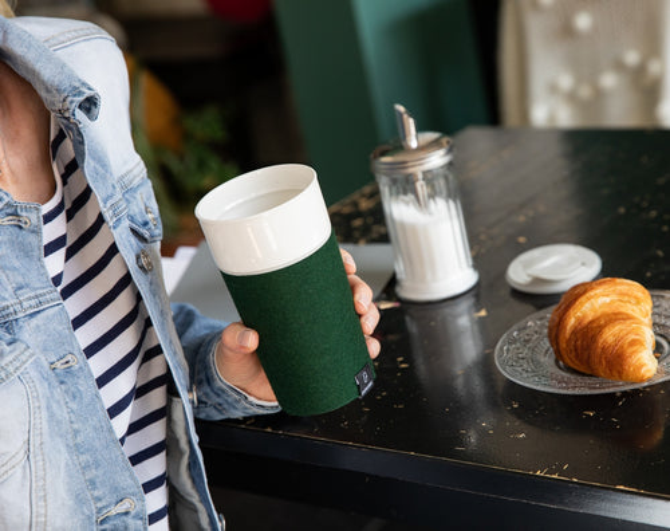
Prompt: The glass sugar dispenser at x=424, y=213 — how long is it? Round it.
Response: 17 cm

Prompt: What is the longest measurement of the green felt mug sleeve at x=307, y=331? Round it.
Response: 10 cm

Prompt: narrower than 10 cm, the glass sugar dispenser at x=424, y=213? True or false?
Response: true

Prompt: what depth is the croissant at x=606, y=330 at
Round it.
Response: 97 cm

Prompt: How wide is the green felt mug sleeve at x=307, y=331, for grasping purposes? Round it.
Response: 7 cm

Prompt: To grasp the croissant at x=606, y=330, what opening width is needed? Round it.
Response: 8 cm

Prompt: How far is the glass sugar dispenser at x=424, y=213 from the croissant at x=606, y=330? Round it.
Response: 26 cm

